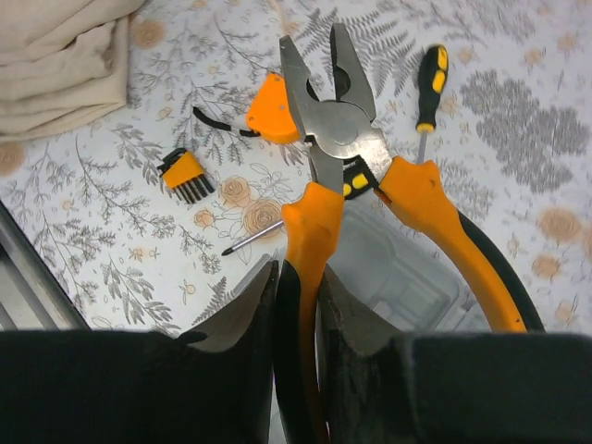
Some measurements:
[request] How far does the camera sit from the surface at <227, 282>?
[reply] 0.319 m
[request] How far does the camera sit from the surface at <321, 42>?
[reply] 0.374 m
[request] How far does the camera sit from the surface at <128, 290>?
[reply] 0.327 m
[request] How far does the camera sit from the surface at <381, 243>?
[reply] 0.311 m
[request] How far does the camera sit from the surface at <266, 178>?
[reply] 0.341 m
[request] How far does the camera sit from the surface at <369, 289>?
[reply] 0.300 m
